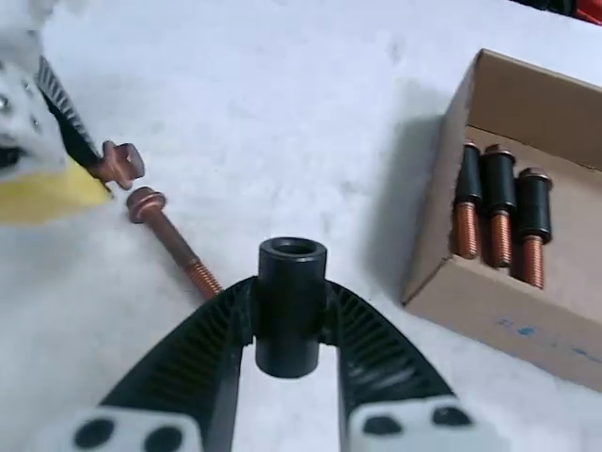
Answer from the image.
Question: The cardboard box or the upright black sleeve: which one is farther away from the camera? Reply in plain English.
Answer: The cardboard box, it's more distant.

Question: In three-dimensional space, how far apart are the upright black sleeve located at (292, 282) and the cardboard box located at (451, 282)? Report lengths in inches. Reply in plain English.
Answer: Estimated: 3 inches.

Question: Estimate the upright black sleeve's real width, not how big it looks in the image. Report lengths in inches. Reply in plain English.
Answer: About 1 inch, judging by the image.

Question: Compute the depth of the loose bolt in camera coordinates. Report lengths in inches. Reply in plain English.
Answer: That's 8 inches.

